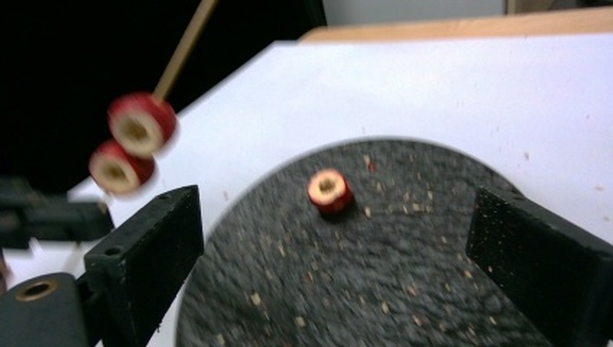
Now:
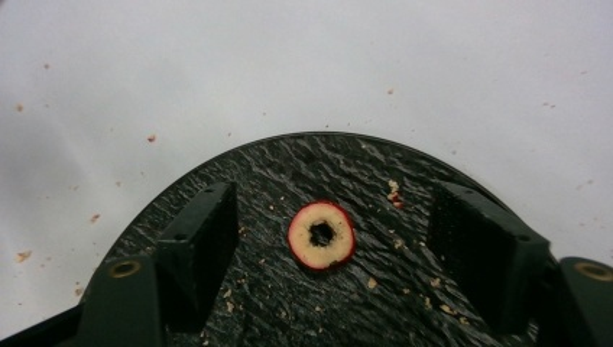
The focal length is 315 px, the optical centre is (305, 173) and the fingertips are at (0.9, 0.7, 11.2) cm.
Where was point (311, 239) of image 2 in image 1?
[320, 190]
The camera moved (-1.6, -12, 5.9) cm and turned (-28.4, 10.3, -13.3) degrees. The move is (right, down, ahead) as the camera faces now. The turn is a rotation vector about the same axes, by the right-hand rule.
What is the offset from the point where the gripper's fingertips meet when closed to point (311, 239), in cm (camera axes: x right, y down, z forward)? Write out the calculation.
Same point in image 1: (320, 190)
Lens distortion: small
Corrected for the turn = (320, 190) rotated by (28.4, -10.3, 13.3) degrees = (276, 21)
Disparity in y = 21 - 239 = -218 px
Pixels from centre = 21 - 173 = -152 px
Depth = (focal length × move down - pixels from centre × move ahead) / disparity = (315 × (-12) - (-152) × 5.9) / (-218) = (-3780 - (-896.8)) / (-218) = -2883.2 / (-218) = 13.2 cm
Right of the camera = (x - centre x) × depth / focal length = (311 - 305) × 13.2 / 315 = 0.3 cm
Down from the camera = (y - centre y) × depth / focal length = (239 - 173) × 13.2 / 315 = 2.8 cm
From the fingertips = (right, down, depth) - fingertips = (0.3, 2.8, 13.2) - (0.9, 0.7, 11.2) = (-0.6, 2.1, 2.0) cm
Between the fingers? no
